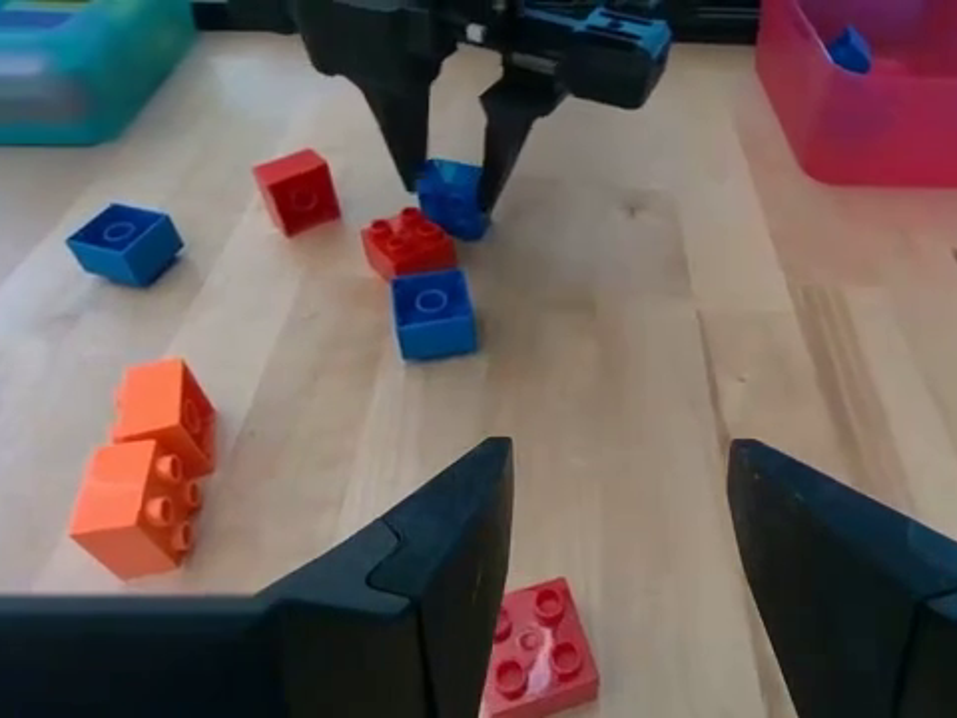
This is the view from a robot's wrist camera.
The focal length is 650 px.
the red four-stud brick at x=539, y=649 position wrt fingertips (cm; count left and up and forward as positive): 1.7, -8.2, 4.7
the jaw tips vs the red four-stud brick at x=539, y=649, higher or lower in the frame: higher
